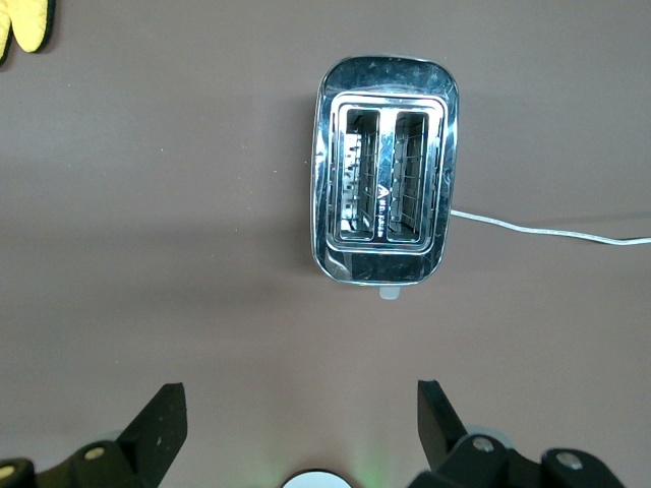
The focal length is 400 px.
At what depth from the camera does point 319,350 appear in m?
0.659

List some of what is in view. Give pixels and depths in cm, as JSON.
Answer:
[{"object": "toaster", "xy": [383, 168], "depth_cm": 42.3}]

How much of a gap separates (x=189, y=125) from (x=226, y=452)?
56.0 centimetres

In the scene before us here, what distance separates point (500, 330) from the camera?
2.144 ft

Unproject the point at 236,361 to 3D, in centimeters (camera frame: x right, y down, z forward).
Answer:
(-15.4, 19.5, 66.2)

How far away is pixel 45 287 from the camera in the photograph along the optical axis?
633 millimetres

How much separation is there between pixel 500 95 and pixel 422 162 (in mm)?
243

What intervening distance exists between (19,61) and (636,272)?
1.003 meters

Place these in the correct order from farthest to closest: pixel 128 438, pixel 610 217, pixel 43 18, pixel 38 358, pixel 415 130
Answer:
pixel 38 358 → pixel 610 217 → pixel 43 18 → pixel 415 130 → pixel 128 438

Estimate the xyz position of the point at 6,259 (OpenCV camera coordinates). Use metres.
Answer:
(-0.514, 0.023, 0.623)

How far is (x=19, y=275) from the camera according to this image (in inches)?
24.75

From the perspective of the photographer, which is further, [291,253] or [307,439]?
[307,439]

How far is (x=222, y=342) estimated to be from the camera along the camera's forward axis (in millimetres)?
654

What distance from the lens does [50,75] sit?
57.1 centimetres

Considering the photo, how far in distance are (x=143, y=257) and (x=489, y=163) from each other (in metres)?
0.560

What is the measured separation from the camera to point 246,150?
1.949 ft

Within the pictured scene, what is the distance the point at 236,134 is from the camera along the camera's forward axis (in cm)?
58.9

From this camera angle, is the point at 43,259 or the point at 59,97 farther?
the point at 43,259
